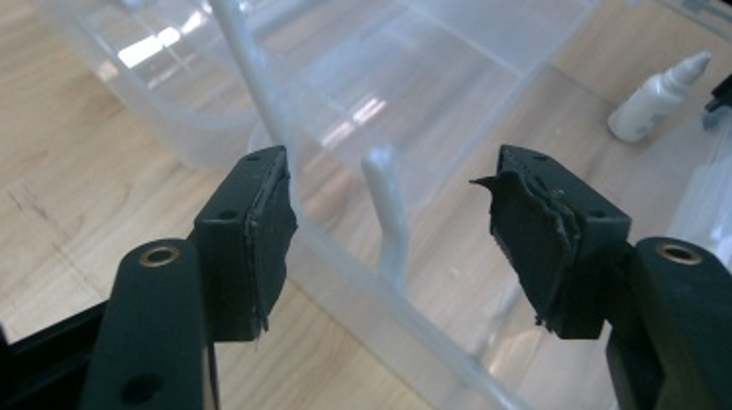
Prompt: What width must the gripper clear to close on the small white bottle near column 656, row 99? Roughly is fine. Don't use digits.
Response: Three centimetres.

